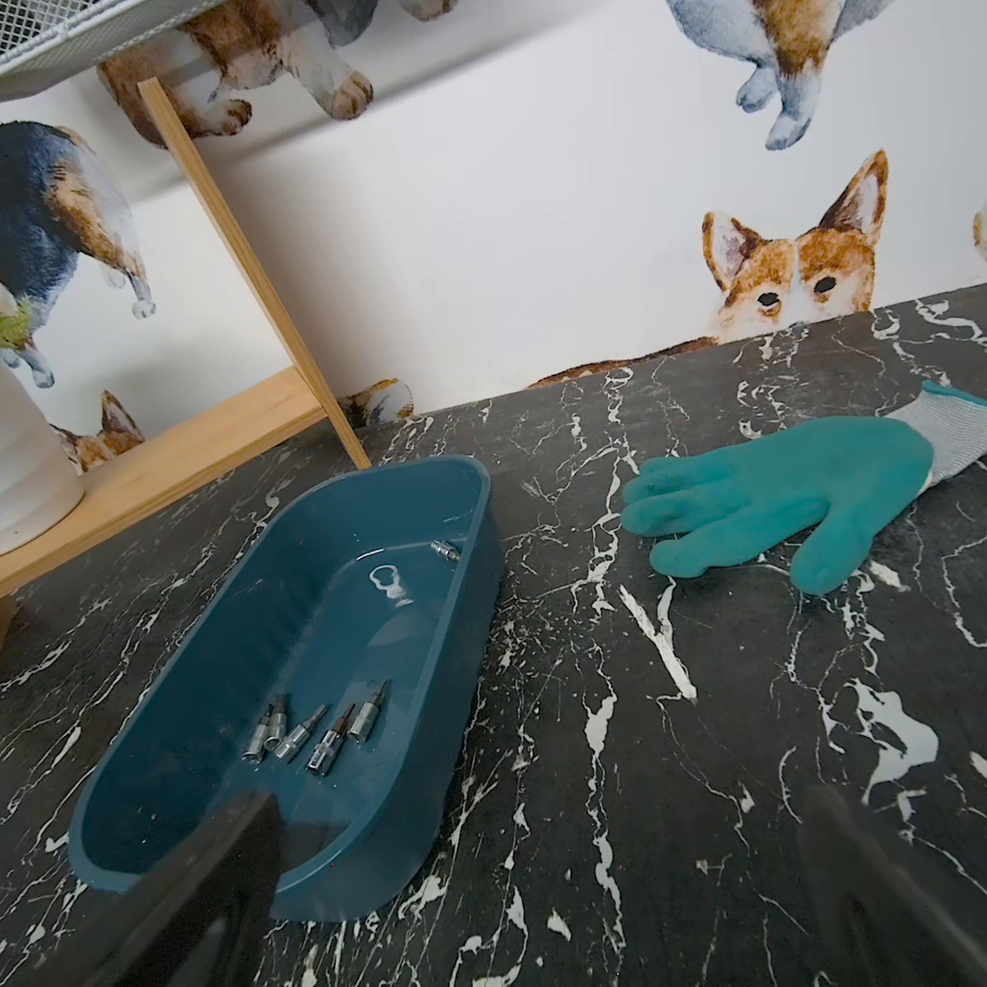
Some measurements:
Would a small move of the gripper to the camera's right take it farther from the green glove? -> No.
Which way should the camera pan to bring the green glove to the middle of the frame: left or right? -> Right.
